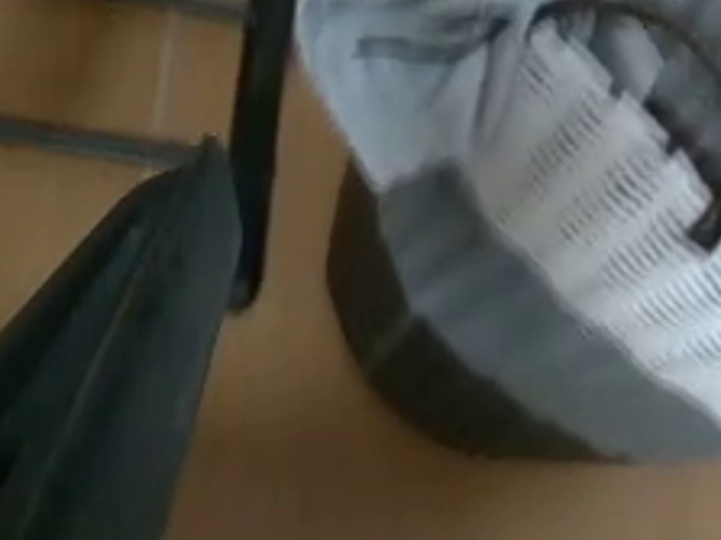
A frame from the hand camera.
measured depth of the spot at pixel (383,431): 83.8 cm
the spot at pixel (431,43) vs the spot at pixel (153,147) nearer: The spot at pixel (431,43)
the spot at pixel (444,108) distance from lens: 50.2 cm
the spot at pixel (712,496) camera range: 88.5 cm
3D dist the spot at pixel (153,147) to the spot at pixel (712,496): 55.5 cm
